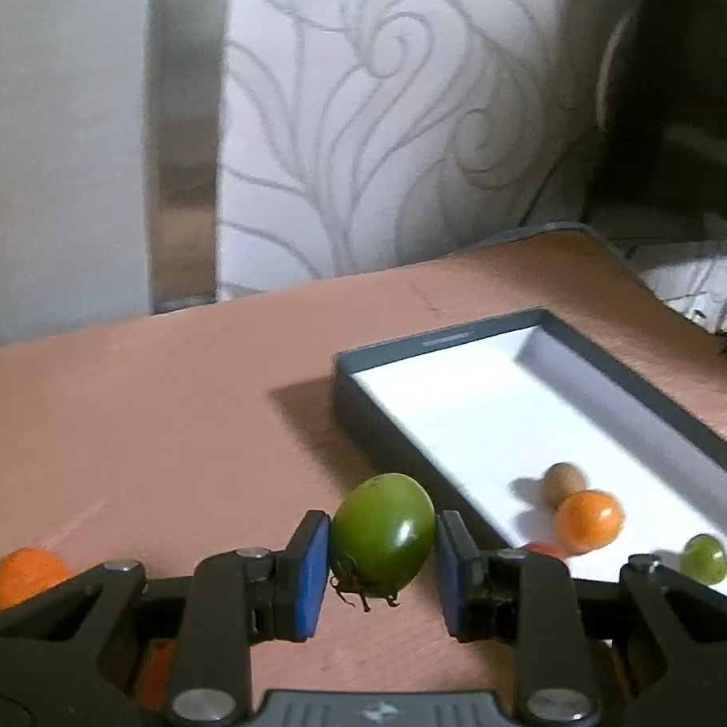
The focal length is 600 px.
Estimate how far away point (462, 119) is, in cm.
61.8
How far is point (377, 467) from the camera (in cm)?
32.2
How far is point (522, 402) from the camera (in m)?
0.39
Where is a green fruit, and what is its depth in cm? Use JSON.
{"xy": [381, 528], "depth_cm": 14.8}
